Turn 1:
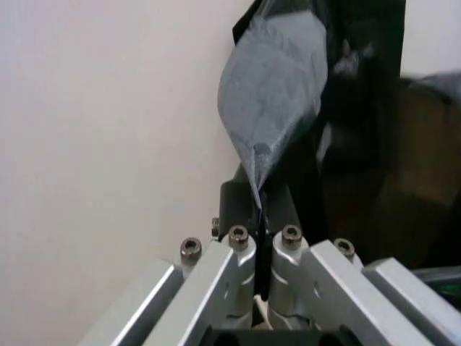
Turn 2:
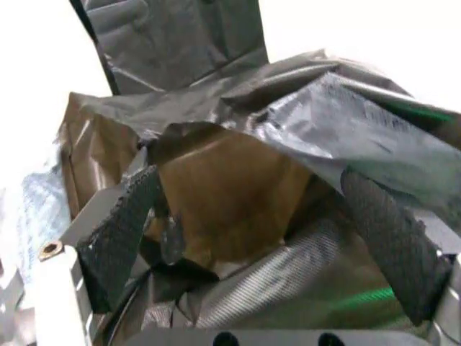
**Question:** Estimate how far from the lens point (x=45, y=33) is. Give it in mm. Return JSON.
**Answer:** {"estimate_mm": 324}

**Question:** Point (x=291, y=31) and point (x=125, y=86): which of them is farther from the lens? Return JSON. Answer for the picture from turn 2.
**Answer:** {"estimate": "point (x=291, y=31)"}

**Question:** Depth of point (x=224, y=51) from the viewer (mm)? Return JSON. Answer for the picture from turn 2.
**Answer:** {"estimate_mm": 432}

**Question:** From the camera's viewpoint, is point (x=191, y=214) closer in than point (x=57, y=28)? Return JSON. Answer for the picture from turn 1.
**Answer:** {"estimate": false}

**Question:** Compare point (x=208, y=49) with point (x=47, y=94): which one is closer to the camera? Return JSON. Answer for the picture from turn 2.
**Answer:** {"estimate": "point (x=47, y=94)"}

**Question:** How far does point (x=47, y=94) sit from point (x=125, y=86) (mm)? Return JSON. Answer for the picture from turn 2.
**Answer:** {"estimate_mm": 107}

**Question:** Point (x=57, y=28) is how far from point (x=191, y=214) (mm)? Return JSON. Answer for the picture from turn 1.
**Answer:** {"estimate_mm": 295}

